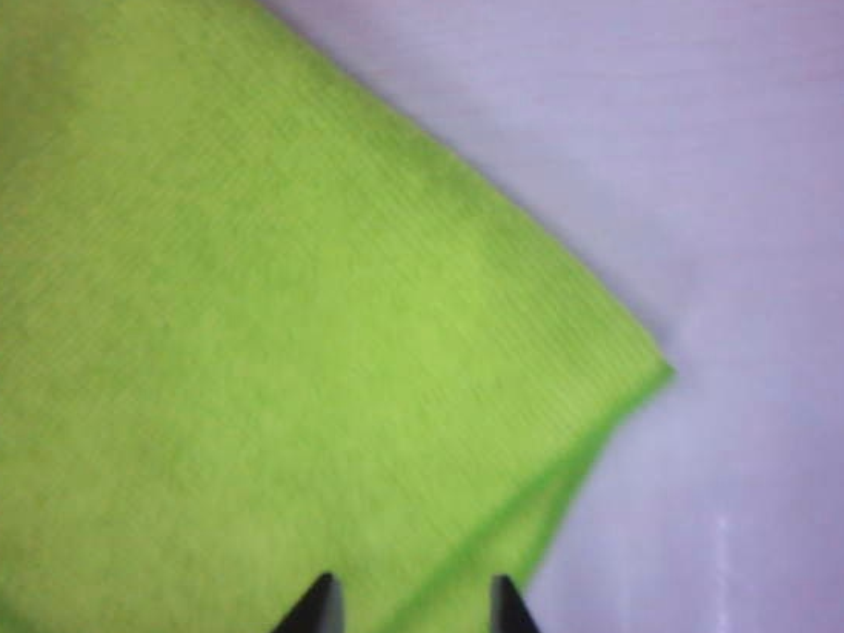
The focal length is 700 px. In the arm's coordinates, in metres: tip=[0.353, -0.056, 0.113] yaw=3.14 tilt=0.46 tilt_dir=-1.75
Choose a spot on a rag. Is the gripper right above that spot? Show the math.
Rag: pixel (257, 334)
Spot straight below the gripper: (417, 454)
Gap right in the image ≈ -0.035 m
Gap up in the image ≈ 0.027 m
Image right, in the arm's axes = (cos(yaw), sin(yaw)) = (cos(3.14), sin(3.14)) = (-1.000, 0.002)
Image up, in the arm's axes = (-sin(yaw), cos(yaw)) = (-0.002, -1.000)
Move = gap right * image right + gap up * image up = -0.035 * (-1.000, 0.002) + 0.027 * (-0.002, -1.000) = (0.035, -0.027) m
Goal = tip + move = (0.353, -0.056) + (0.035, -0.027) = (0.388, -0.083) m
Distance to move = sqrt(0.035^2 + (-0.027)^2) = 0.044 m
Lined up (within 0.02 m)? 0.044 >= 0.02, so no
